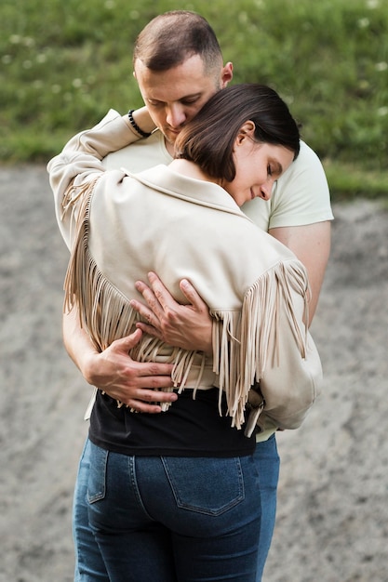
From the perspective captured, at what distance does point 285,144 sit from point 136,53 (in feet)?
1.45

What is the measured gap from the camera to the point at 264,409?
3.32 metres

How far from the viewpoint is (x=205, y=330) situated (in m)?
3.10

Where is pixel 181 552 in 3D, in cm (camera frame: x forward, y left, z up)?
(329, 2, -52)

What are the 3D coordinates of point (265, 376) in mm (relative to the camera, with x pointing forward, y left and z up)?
(3147, -137, -162)

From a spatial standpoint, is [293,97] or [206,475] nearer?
[206,475]

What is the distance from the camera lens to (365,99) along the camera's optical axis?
9267 millimetres

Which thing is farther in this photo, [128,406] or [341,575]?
[341,575]

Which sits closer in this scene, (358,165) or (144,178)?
(144,178)

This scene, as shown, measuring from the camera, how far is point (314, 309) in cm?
352

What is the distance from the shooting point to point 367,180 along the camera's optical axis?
8707 mm

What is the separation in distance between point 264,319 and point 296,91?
649 centimetres

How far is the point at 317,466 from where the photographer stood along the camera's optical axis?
24.0ft

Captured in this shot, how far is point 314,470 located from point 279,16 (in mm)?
3712

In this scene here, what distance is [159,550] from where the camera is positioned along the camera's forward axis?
11.2ft

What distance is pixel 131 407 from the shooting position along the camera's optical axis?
10.8 feet

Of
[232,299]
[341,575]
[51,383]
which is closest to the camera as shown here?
[232,299]

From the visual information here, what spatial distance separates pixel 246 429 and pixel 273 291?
0.36 metres

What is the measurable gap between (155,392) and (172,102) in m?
0.62

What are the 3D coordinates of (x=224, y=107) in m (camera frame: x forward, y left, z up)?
(3.25, -0.06, 0.36)

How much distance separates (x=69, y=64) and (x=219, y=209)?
310 inches

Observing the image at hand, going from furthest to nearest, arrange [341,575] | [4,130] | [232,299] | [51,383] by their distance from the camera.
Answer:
[4,130] > [51,383] > [341,575] > [232,299]

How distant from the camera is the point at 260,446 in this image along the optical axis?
11.8ft
